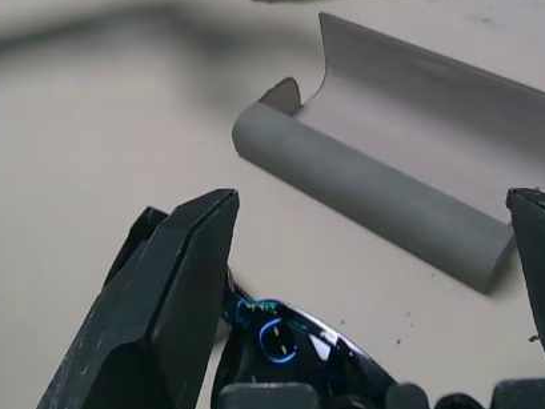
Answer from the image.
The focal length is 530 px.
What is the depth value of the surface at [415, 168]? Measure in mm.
278 mm
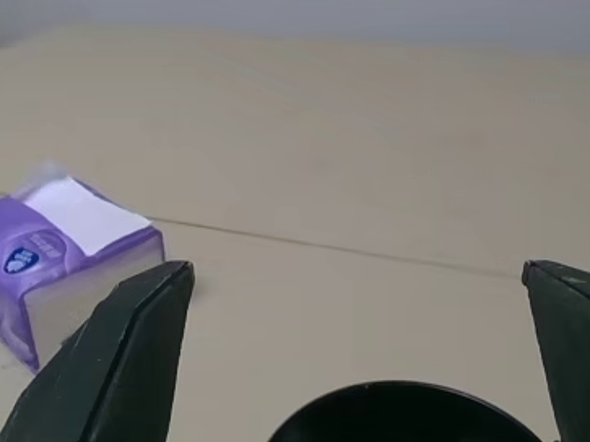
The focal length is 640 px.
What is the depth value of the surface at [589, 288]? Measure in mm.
103 mm
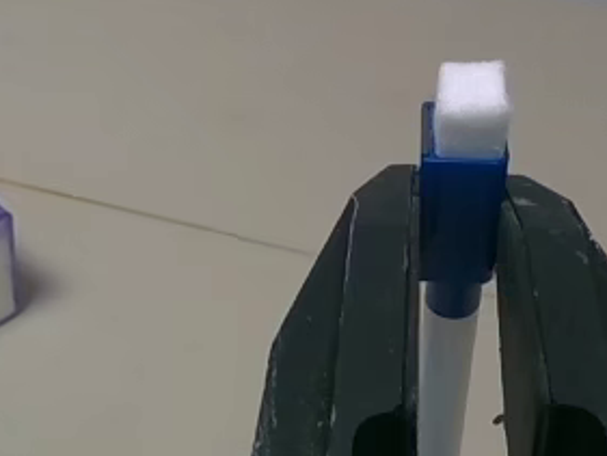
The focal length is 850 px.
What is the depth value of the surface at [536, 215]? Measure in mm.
111 mm
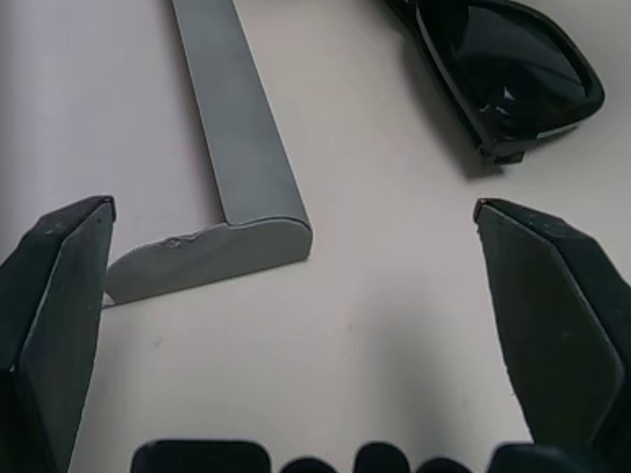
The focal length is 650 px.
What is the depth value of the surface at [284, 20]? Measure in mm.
238 mm
